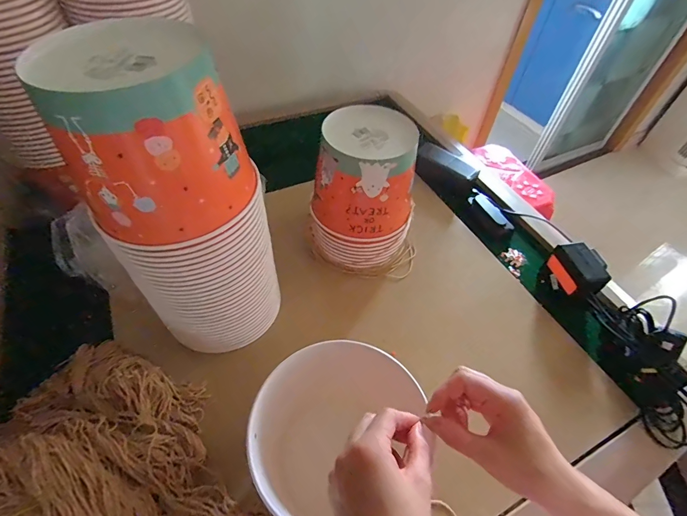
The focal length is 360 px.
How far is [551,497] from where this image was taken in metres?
0.270

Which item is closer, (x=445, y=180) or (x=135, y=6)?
(x=135, y=6)

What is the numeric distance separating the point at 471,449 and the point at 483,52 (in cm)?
133.5

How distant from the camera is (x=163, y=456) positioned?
367 mm

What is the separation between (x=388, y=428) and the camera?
0.895ft

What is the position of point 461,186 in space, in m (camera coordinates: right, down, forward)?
(0.232, -0.139, 0.704)

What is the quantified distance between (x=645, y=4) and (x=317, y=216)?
5.875 feet

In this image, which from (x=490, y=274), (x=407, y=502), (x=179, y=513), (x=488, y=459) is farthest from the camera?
(x=490, y=274)

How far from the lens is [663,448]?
440mm

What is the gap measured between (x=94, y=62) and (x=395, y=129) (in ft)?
1.101

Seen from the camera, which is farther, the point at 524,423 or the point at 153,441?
the point at 153,441

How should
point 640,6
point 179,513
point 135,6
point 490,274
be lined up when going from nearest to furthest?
point 179,513
point 135,6
point 490,274
point 640,6

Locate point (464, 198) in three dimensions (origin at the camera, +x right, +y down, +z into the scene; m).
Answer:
(0.233, -0.116, 0.694)

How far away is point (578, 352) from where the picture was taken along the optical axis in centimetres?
52.0

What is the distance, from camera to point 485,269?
624mm

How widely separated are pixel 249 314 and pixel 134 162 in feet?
0.787

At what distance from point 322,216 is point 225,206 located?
0.225 m

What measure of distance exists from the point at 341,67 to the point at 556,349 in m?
1.046

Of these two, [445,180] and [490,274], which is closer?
[490,274]

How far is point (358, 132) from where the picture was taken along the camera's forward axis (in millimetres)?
490

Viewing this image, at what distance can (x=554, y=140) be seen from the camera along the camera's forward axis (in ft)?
6.807

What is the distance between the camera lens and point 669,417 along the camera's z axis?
1.508 ft

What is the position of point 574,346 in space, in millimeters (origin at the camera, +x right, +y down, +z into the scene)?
(339, 129, 526)
